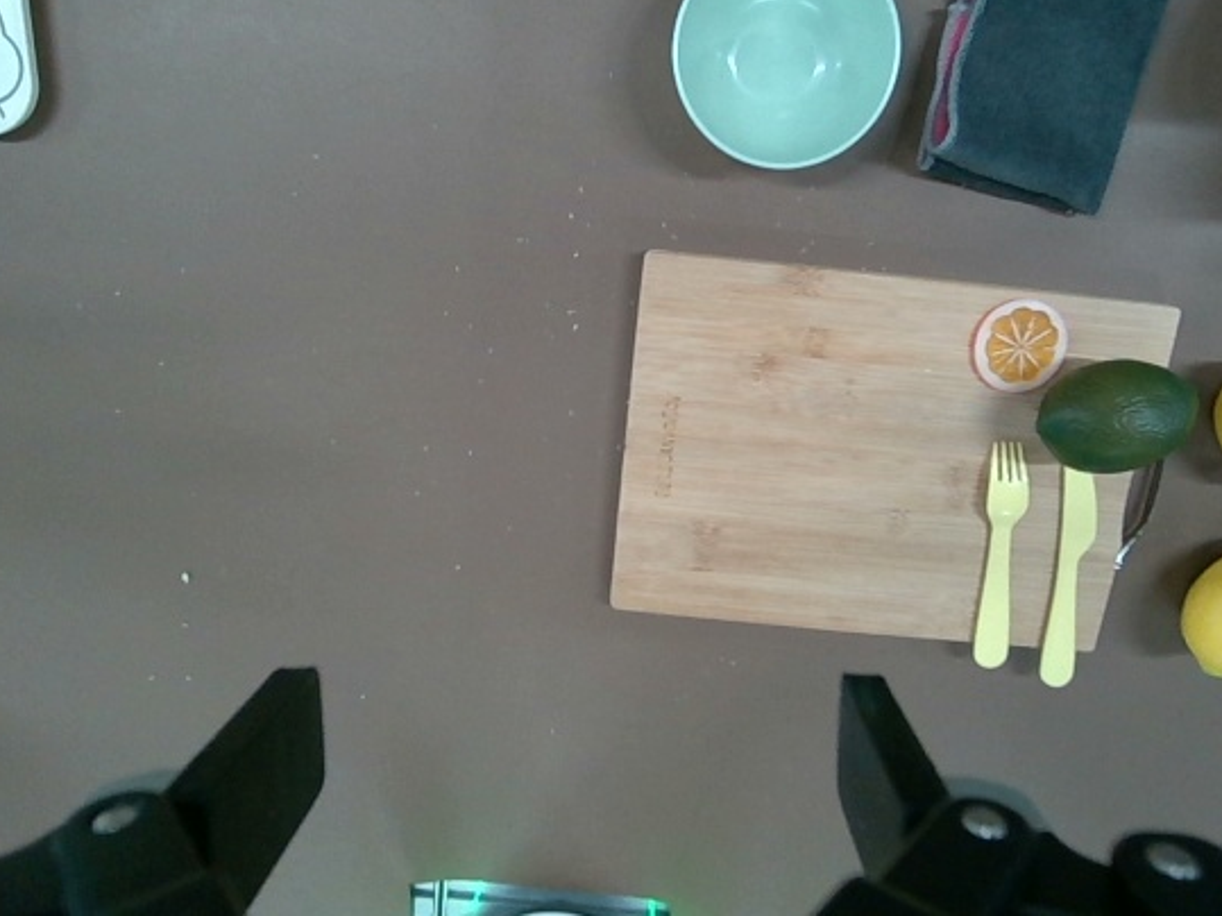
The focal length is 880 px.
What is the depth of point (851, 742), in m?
0.139
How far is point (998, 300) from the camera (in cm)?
52.8
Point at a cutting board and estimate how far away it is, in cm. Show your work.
Location: (815, 422)
Edge pixels: (874, 634), (911, 280)
Span in pixels = √((911 - 874)² + (634 - 280)²) = 356 px
Physical span ≈ 23.7 cm
Distance = focal length × physical span / span in pixels = 880 × 23.7 / 356 = 58.6 cm
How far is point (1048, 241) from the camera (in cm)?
53.4
